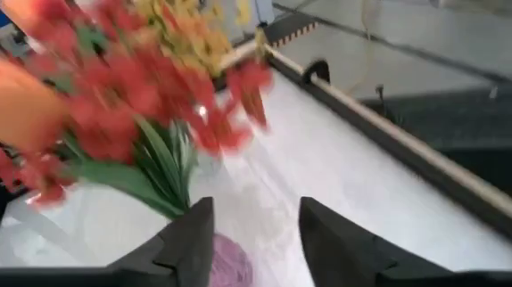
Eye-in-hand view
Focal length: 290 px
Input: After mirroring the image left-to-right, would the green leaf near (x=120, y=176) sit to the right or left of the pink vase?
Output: right
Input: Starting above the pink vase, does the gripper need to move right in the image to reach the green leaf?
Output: no
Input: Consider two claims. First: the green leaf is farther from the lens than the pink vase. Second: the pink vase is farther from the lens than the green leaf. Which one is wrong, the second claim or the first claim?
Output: the first claim
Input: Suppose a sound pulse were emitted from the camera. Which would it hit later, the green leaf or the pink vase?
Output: the pink vase
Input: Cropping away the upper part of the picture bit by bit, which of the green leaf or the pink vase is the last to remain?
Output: the pink vase
